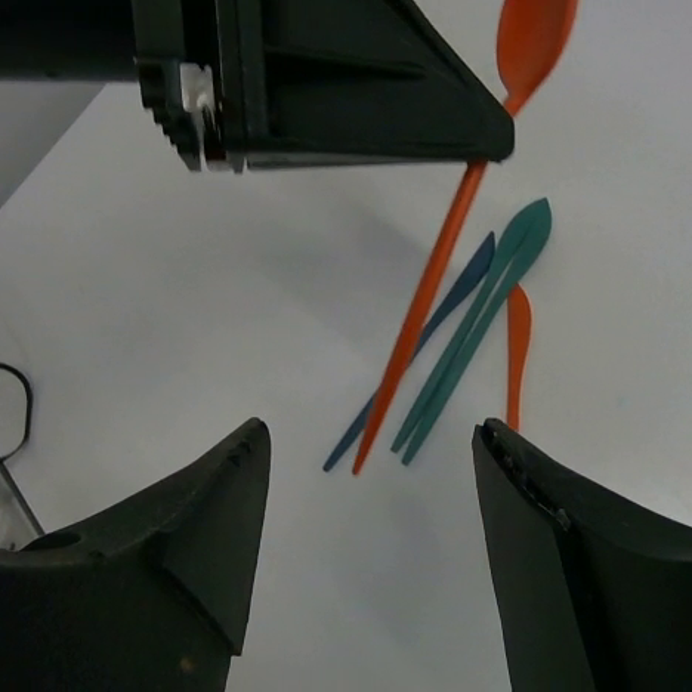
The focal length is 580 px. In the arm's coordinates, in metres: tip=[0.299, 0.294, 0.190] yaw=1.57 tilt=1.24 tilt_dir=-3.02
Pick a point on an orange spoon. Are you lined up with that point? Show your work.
Orange spoon: at (538, 12)
Spot straight below the gripper: (498, 504)
Error right in the image: about 0.056 m
Error up in the image: about 0.120 m
Image right, in the arm's axes = (cos(yaw), sin(yaw)) = (cos(1.57), sin(1.57)) = (0.001, 1.000)
Image up, in the arm's axes = (-sin(yaw), cos(yaw)) = (-1.000, 0.001)
Move = error right * image right + error up * image up = 0.056 * (0.001, 1.000) + 0.120 * (-1.000, 0.001) = (-0.120, 0.056) m
Goal = tip + move = (0.299, 0.294) + (-0.120, 0.056) = (0.179, 0.350) m
Distance to move = sqrt((-0.120)^2 + 0.056^2) = 0.132 m
Lined up (within 0.02 m)? 0.132 >= 0.02, so no
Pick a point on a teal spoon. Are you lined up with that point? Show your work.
Teal spoon: at (541, 219)
Spot straight below the gripper: (498, 504)
Error right in the image: about 0.043 m
Error up in the image: about 0.171 m
Image right, in the arm's axes = (cos(yaw), sin(yaw)) = (cos(1.57), sin(1.57)) = (0.001, 1.000)
Image up, in the arm's axes = (-sin(yaw), cos(yaw)) = (-1.000, 0.001)
Move = error right * image right + error up * image up = 0.043 * (0.001, 1.000) + 0.171 * (-1.000, 0.001) = (-0.171, 0.043) m
Goal = tip + move = (0.299, 0.294) + (-0.171, 0.043) = (0.128, 0.337) m
Distance to move = sqrt((-0.171)^2 + 0.043^2) = 0.176 m
Lined up (within 0.02 m)? 0.176 >= 0.02, so no
